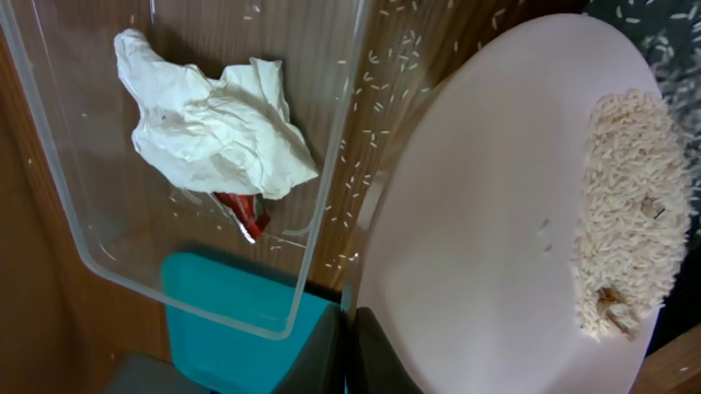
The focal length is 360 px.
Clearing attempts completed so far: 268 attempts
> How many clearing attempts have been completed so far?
A total of 268 attempts have been completed so far.
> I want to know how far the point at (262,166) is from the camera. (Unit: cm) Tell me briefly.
Around 28.4 cm.
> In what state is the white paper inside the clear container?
The white paper is crumpled.
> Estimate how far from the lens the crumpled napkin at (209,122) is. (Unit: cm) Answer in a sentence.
The depth is 26.5 cm.
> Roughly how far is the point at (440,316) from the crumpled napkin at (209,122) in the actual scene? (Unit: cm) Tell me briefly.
roughly 21.9 cm
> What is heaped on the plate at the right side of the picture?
It is a pile of white grains that look like rice.
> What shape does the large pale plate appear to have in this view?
Rounded, like an oval
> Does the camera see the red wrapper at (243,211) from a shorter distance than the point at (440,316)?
no
